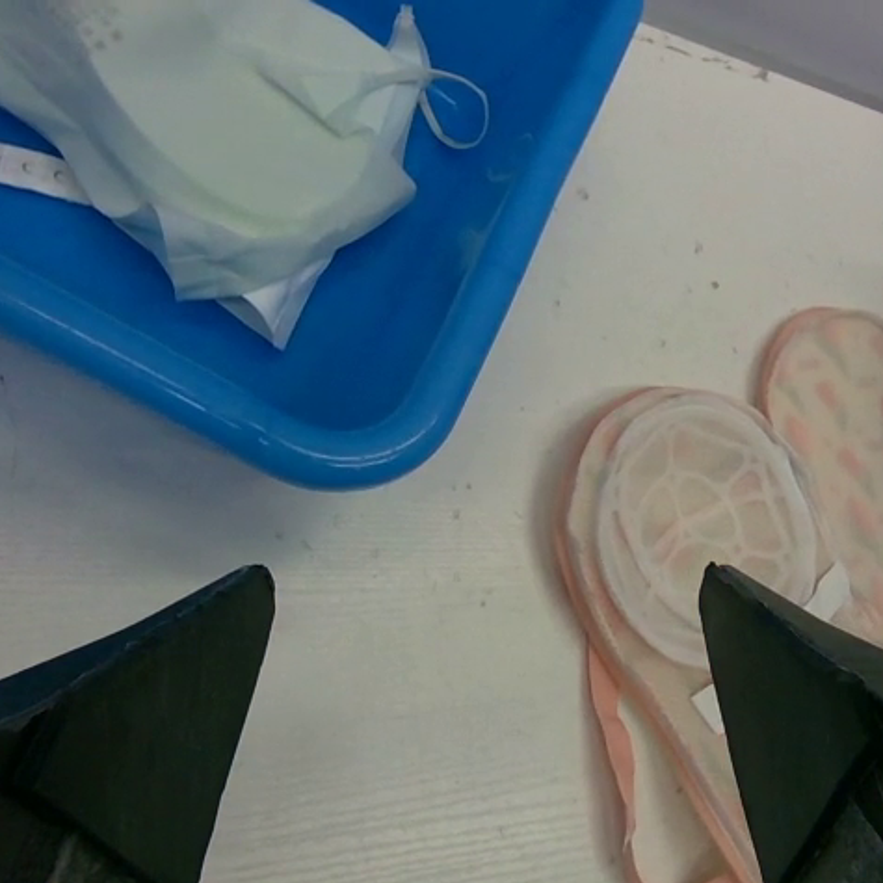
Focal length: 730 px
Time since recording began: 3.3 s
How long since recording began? It has been 3.3 s since recording began.
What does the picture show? A gripper's two dark fingers are above a white surface with a blue tub holding a pale wrapped item and some pink and cream padded items beside it.
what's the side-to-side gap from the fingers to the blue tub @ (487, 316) left 0.8 centimeters
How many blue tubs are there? There is one blue tub.
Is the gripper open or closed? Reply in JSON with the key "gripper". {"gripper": "open"}
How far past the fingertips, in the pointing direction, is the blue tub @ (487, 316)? 12.2 centimeters
